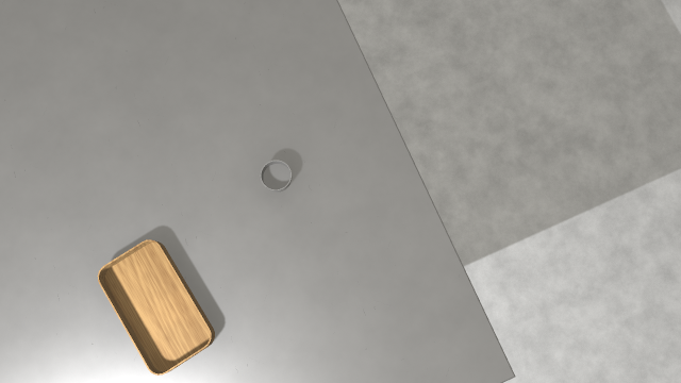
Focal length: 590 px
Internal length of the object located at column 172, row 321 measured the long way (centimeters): 14.4
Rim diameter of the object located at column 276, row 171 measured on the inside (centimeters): 3.6
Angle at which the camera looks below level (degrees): 80
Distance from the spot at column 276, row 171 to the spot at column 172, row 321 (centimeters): 22.1
